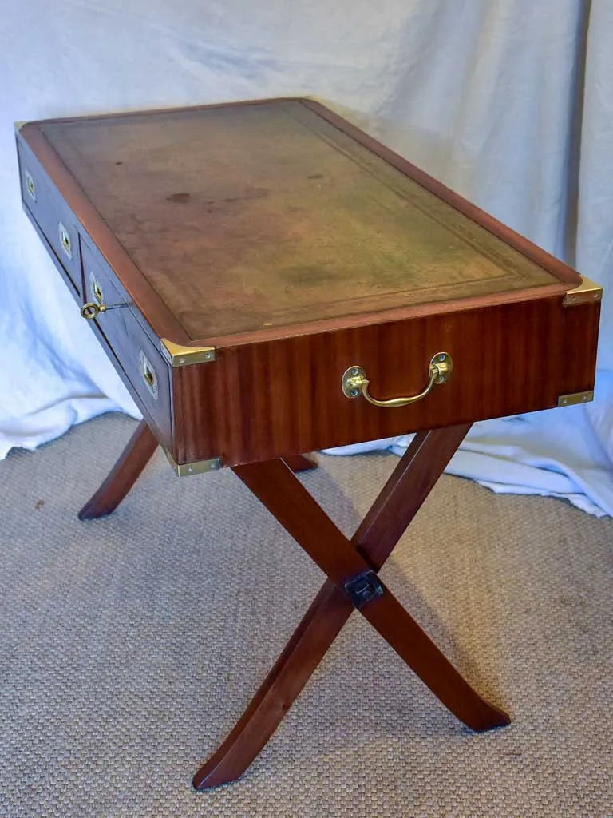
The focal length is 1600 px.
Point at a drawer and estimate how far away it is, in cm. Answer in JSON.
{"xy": [128, 343], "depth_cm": 215.6}
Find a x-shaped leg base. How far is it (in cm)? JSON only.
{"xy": [334, 592], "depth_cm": 232.8}
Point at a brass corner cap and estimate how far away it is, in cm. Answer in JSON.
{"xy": [185, 353], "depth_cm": 193.2}
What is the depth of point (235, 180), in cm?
249.1
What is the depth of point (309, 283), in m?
2.12
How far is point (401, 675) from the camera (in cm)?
262.9
